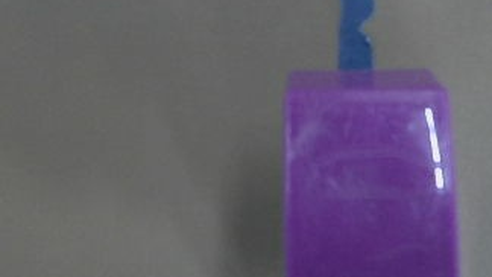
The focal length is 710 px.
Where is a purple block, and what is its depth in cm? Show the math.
Position in the image: (371, 210)
Opposite edges: (287, 233), (456, 233)
Apparent size = 456 - 287 = 169 px
Actual size: about 3.2 cm
Depth = focal length * actual size / apparent size = 710 * 3.2 / 169 = 13.4 cm
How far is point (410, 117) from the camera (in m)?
0.136
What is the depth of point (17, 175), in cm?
20.4
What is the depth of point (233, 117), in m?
0.199
